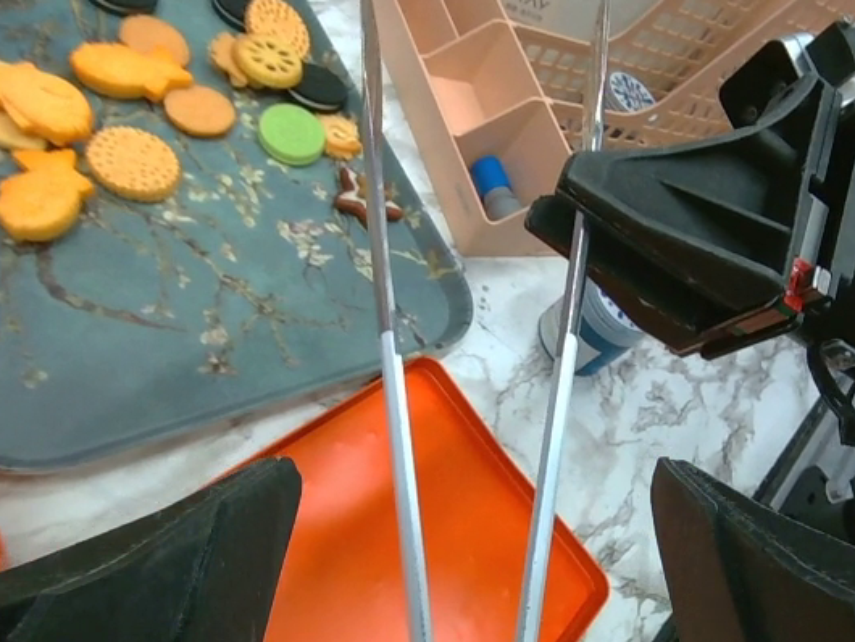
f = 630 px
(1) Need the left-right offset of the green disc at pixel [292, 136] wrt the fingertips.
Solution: The arm's lateral step to align the jaws with the green disc at pixel [292, 136] is 0.13 m left.
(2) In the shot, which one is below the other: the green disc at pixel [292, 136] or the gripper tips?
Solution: In the shot, the gripper tips are below the green disc at pixel [292, 136].
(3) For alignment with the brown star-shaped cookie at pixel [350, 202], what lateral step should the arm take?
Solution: The left-right offset of the brown star-shaped cookie at pixel [350, 202] with respect to the end effector is 0.10 m left.
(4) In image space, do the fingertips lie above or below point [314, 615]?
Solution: In the picture, the fingertips are above point [314, 615].
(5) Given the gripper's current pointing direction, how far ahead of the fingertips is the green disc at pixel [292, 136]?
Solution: The axial distance from the jaws to the green disc at pixel [292, 136] is 0.33 m.
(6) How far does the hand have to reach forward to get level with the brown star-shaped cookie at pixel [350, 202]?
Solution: To be level with the brown star-shaped cookie at pixel [350, 202], the gripper must still advance 0.30 m.
